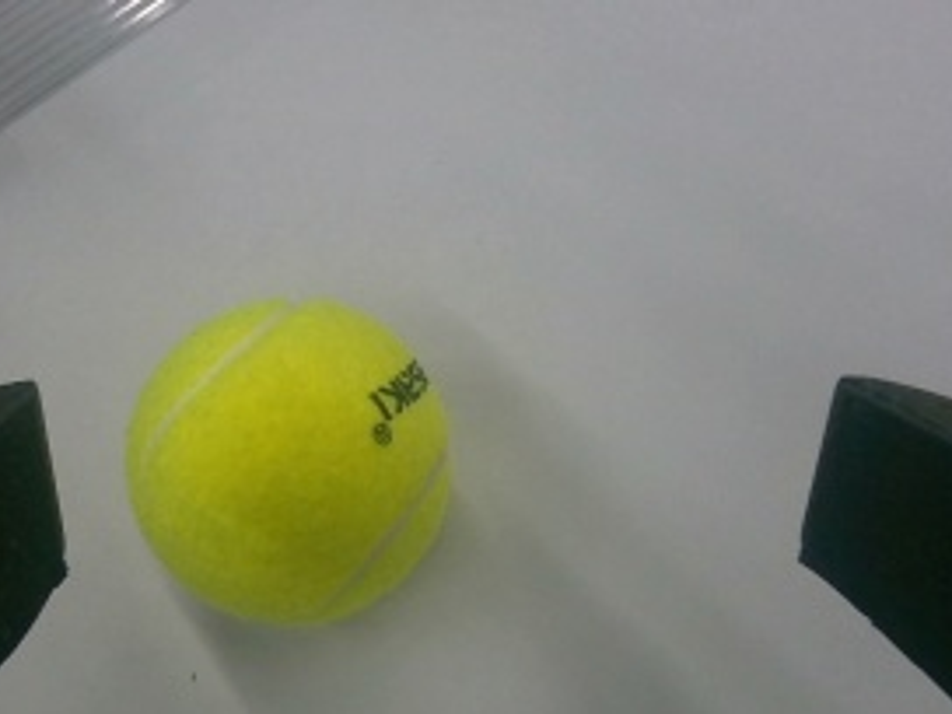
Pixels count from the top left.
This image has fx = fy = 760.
Hey, how wide's the yellow-green tennis ball in cm? Round it. Digits only.
6

